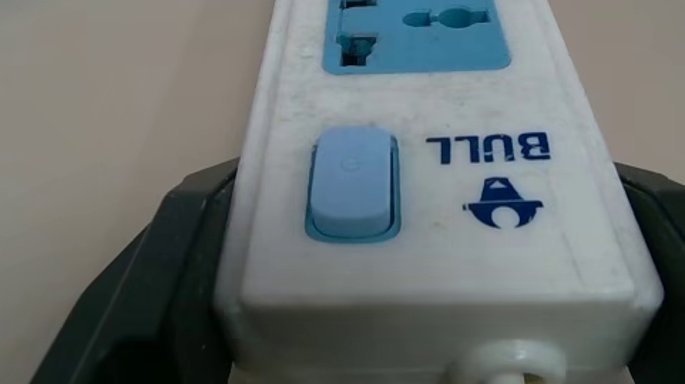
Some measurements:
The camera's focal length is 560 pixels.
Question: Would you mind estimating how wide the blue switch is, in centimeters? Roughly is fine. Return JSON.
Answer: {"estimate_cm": 1}

